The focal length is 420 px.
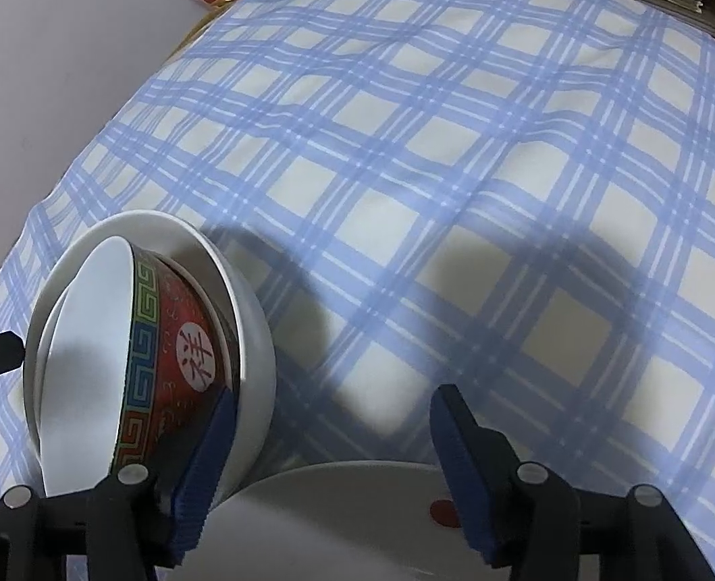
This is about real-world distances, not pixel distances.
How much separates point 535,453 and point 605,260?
0.081 meters

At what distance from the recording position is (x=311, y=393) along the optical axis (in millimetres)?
167

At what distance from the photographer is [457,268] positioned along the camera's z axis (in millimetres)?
164

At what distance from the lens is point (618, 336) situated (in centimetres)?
13.9

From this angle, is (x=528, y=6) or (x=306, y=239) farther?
(x=528, y=6)

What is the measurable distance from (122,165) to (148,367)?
255 millimetres

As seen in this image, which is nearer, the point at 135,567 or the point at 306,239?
the point at 135,567

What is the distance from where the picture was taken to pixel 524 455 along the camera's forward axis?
136 mm

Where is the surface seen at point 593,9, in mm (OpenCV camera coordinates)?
(170, -196, 209)

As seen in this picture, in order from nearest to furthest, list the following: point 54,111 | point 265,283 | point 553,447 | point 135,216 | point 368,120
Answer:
point 553,447 → point 135,216 → point 265,283 → point 368,120 → point 54,111

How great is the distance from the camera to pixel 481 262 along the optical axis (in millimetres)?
161

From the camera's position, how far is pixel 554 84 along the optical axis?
192 mm

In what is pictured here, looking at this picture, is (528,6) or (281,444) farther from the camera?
(528,6)

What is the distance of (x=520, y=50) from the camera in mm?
209

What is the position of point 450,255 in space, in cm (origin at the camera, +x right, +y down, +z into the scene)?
(3.8, -1.4, 16.7)

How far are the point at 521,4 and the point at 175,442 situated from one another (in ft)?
1.043

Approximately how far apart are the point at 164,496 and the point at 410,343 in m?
0.111

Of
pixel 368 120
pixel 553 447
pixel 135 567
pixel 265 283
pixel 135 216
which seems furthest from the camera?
pixel 368 120

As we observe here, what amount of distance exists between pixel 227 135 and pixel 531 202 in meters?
0.186

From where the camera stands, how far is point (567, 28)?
8.13 inches

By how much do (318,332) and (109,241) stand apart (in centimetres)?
9.4

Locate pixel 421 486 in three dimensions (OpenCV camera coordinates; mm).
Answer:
(20, 60, 118)

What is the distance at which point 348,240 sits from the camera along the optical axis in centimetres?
18.8
